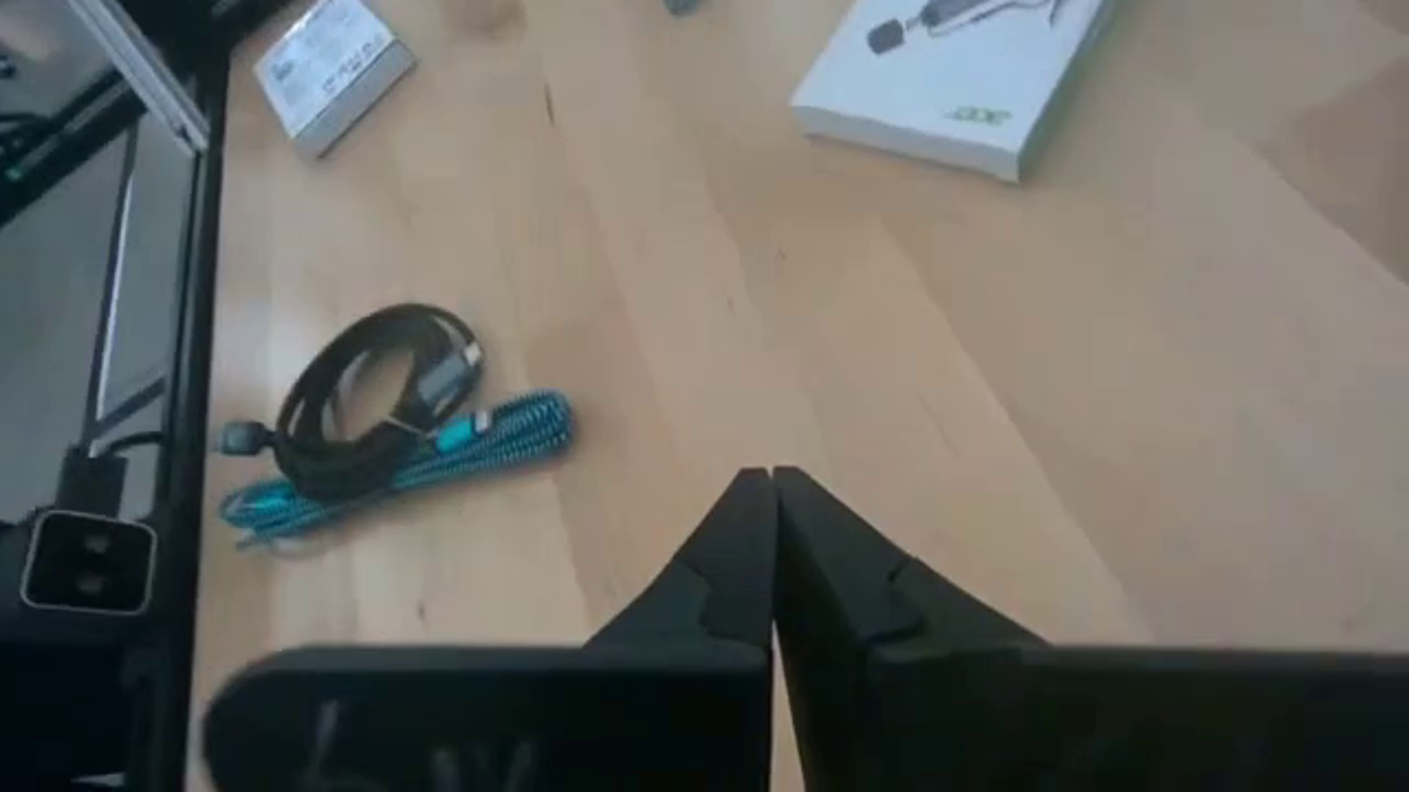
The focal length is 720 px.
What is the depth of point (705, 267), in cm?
26.5
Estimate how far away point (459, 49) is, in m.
0.409
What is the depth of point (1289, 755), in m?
0.036
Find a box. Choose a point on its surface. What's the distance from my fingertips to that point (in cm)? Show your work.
Where the fingertips would meet: pixel (773, 519), depth ≈ 10.9 cm
Box: pixel (941, 75), depth ≈ 23.7 cm
Forward = object depth - fingertip depth = 23.7 - 10.9 = 12.8 cm
Right of the fingertips ≈ 6.8 cm
Down from the fingertips ≈ -12.6 cm
Straight-line distance = √(forward² + right² + down²) = √(12.8² + 6.8² + (-12.6)²) = 19.2 cm
